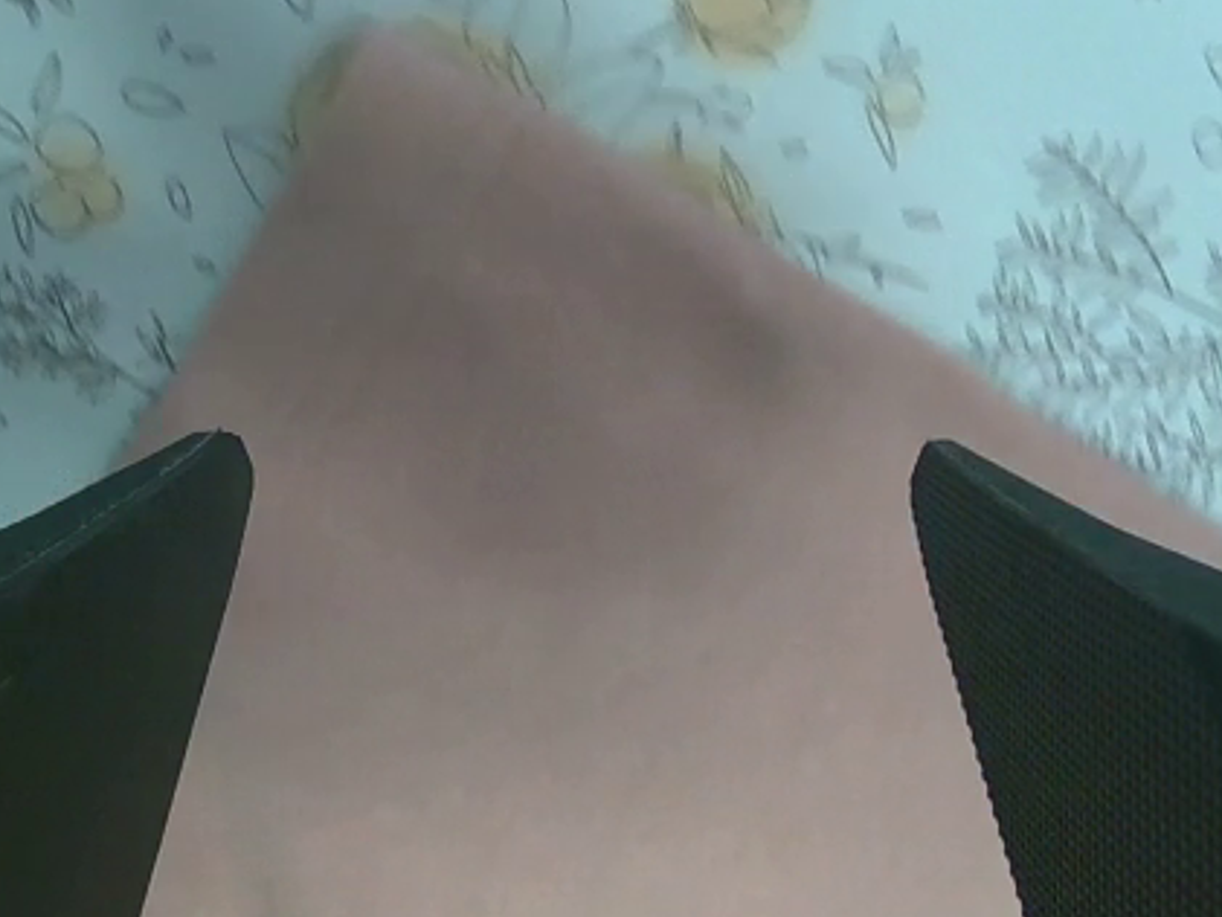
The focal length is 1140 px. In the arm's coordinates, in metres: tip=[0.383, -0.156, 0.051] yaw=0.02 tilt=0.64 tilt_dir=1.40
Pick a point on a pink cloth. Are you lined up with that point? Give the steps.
Pink cloth: pixel (581, 726)
Where the gripper would land, going straight down: (540, 383)
Error right in the image ~ 0.007 m
Error up in the image ~ -0.065 m
Image right, in the arm's axes = (cos(yaw), sin(yaw)) = (cos(0.02), sin(0.02)) = (1.000, 0.020)
Image up, in the arm's axes = (-sin(yaw), cos(yaw)) = (-0.020, 1.000)
Move = error right * image right + error up * image up = 0.007 * (1.000, 0.020) + (-0.065) * (-0.020, 1.000) = (0.008, -0.065) m
Target = tip + move = (0.383, -0.156) + (0.008, -0.065) = (0.391, -0.221) m
Distance to move = sqrt(0.008**2 + (-0.065)**2) = 0.065 m
Lined up (within 0.02 m)? 0.065 >= 0.02, so no
